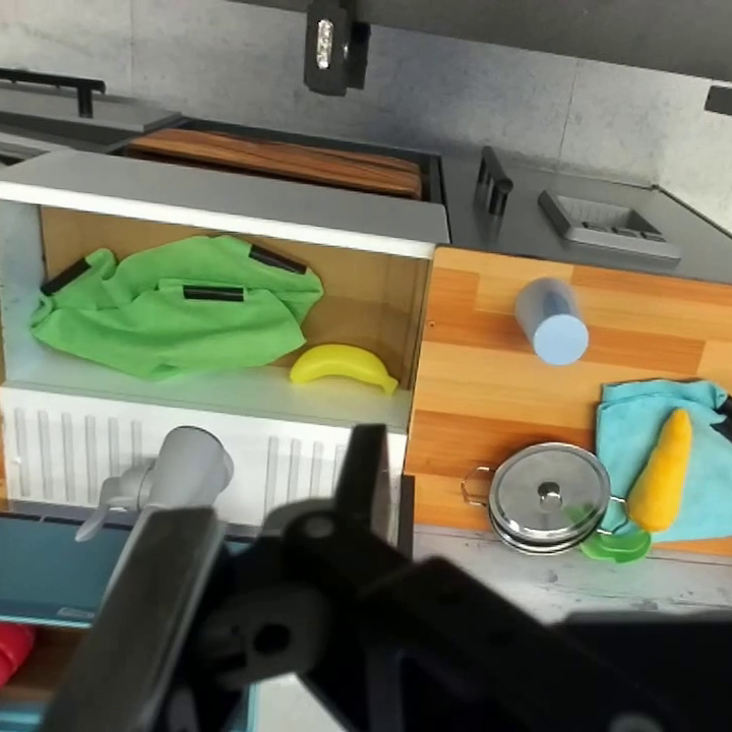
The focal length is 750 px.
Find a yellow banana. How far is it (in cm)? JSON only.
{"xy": [340, 363], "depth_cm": 66.6}
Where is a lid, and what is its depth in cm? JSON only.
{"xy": [542, 478], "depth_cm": 61.8}
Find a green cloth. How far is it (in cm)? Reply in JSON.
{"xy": [153, 320], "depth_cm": 64.3}
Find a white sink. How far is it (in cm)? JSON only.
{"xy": [224, 221], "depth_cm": 56.6}
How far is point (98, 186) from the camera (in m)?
0.586
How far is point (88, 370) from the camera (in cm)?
64.0
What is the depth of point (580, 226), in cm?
68.5
